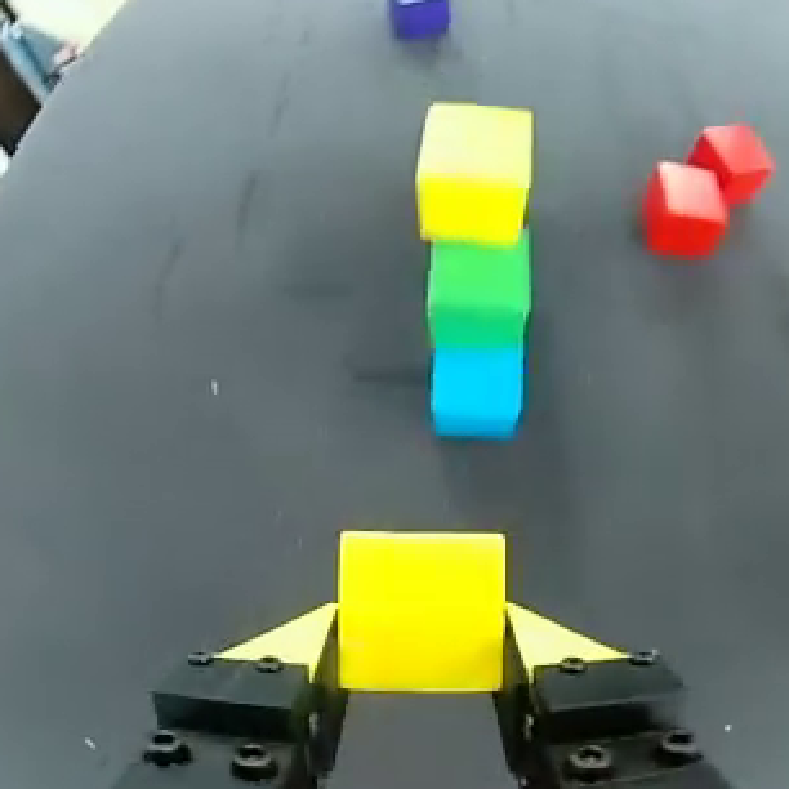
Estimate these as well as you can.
[INFO] camera-to-green cube located at (478, 279) distance: 0.161 m
[INFO] the green cube located at (478, 279) est. width: 0.030 m
[INFO] depth to the yellow cube located at (421, 594): 0.101 m
